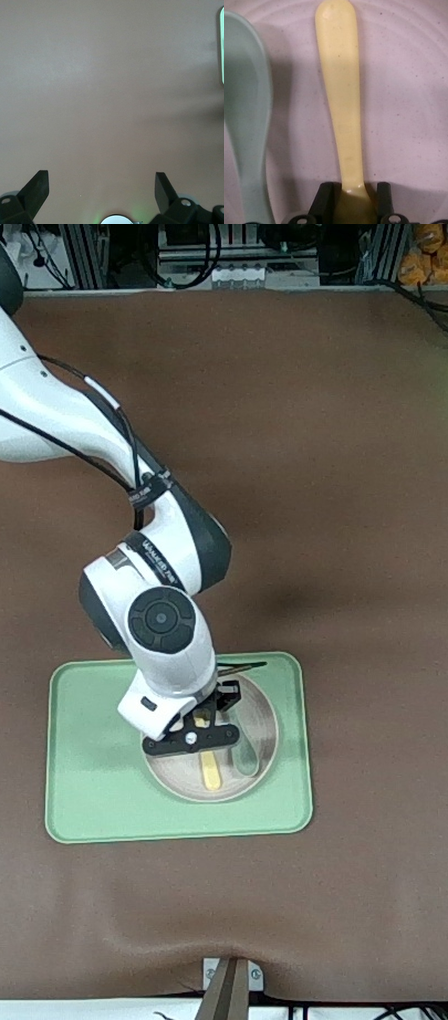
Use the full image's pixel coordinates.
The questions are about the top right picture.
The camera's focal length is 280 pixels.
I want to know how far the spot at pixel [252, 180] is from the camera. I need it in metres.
The spot at pixel [252, 180] sits 0.15 metres from the camera.

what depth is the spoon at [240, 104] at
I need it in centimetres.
Looking through the camera, the spoon at [240, 104] is about 15 centimetres away.

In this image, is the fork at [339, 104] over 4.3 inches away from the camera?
Yes.

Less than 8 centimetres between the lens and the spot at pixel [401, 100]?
No.

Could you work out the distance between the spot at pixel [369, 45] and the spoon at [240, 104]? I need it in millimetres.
The distance separating the spot at pixel [369, 45] and the spoon at [240, 104] is roughly 74 millimetres.

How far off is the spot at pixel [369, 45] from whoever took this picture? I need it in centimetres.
In this image, the depth of the spot at pixel [369, 45] is roughly 15 centimetres.

